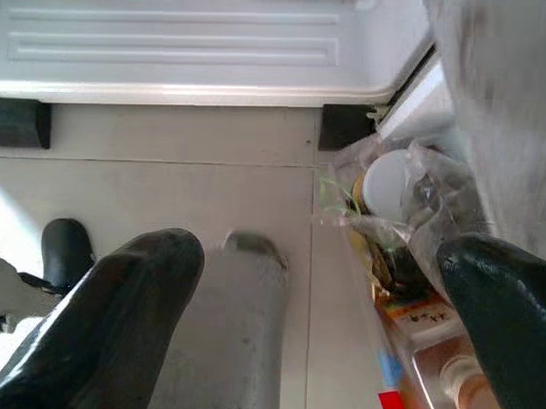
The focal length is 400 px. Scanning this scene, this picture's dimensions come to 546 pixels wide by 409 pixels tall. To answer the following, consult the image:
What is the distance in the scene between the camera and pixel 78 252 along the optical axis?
2.043 feet

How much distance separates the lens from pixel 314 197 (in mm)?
618

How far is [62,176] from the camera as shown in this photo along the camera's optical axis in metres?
0.65

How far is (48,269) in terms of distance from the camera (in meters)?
0.62

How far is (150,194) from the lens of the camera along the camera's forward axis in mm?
634

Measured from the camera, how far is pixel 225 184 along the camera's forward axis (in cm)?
62.7

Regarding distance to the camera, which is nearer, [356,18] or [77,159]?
[356,18]

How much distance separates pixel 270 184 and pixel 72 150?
321 mm

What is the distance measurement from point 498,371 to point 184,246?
7.4cm

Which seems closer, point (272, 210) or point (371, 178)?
point (371, 178)

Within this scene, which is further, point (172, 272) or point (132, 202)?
point (132, 202)

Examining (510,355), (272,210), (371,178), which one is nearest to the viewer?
(510,355)

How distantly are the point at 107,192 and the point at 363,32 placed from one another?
0.45 m

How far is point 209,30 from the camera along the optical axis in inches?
21.17

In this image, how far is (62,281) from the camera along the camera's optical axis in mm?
612

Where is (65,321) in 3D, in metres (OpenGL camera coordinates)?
(-0.032, -0.018, -0.062)

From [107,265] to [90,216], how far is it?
623mm

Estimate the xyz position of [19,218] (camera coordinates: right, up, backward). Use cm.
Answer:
(-40.7, -2.2, -65.0)

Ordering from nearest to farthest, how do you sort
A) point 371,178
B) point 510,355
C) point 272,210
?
1. point 510,355
2. point 371,178
3. point 272,210

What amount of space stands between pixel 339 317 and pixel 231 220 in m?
0.22

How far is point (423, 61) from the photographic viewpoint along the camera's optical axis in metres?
0.41

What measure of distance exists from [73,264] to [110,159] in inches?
6.73

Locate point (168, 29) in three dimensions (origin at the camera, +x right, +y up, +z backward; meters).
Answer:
(-0.141, 0.237, -0.540)
